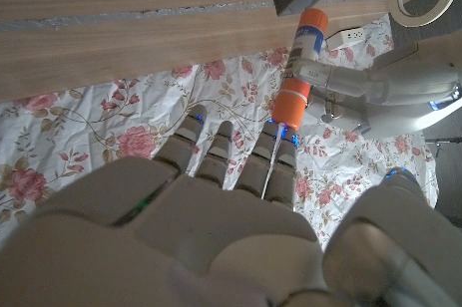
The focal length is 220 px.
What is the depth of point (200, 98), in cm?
59.0
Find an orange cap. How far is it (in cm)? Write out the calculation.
Position in the image: (313, 17)
Endpoints: (300, 15), (327, 23)
Apparent size = √((327 − 300)² + (23 − 15)²) = 28 px
Actual size ≈ 2.4 cm
Distance = focal length × actual size ÷ apparent size = 220 × 2.4 ÷ 28 = 18.9 cm
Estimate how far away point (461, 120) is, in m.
1.567
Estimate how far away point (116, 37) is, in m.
0.329
